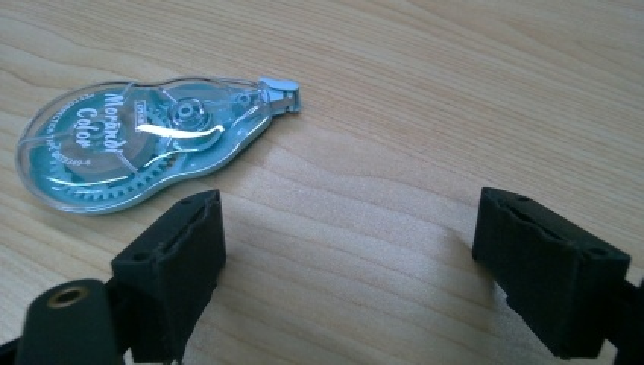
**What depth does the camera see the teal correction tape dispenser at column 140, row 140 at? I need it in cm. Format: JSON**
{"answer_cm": 10.9}

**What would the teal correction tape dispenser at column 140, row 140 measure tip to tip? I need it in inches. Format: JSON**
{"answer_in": 3.7}

